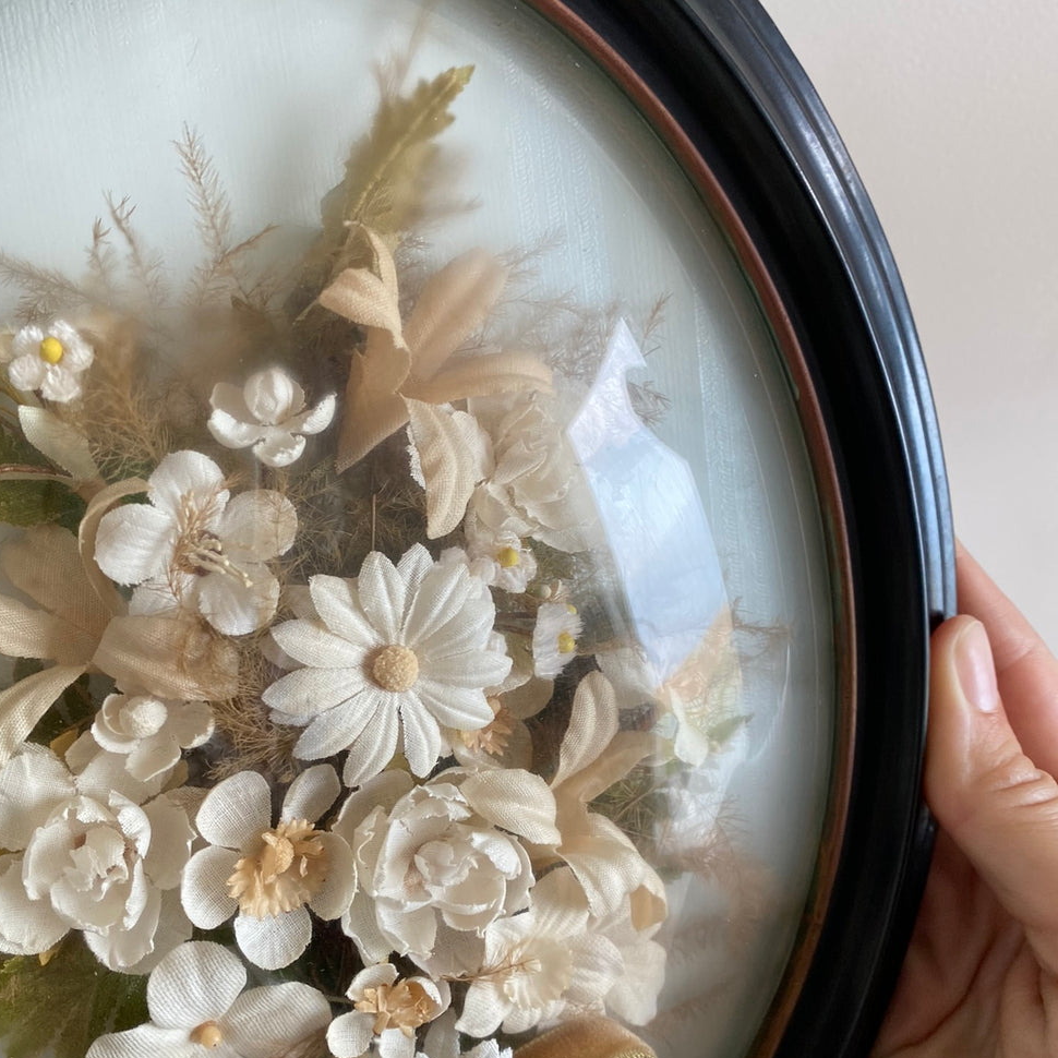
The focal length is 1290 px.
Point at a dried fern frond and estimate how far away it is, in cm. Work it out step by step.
Pixel: (386, 171)
Endpoints: (301, 303), (465, 68)
Apparent size = sqrt((465 - 301)^2 + (303 - 68)^2) = 287 px
Physical size: about 5.1 cm
Depth = focal length * physical size / apparent size = 1290 * 5.1 / 287 = 22.9 cm
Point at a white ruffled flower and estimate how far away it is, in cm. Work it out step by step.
Pixel: (389, 663)
Endpoints: (295, 745), (487, 591)
Apparent size = sqrt((487 - 295)^2 + (745 - 591)^2) = 246 px
Physical size: about 4.2 cm
Depth = focal length * physical size / apparent size = 1290 * 4.2 / 246 = 22.0 cm
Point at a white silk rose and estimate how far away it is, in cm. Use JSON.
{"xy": [76, 861], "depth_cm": 21.4}
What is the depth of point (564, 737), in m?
0.241
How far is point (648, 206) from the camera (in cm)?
24.5
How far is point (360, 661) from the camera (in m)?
0.220
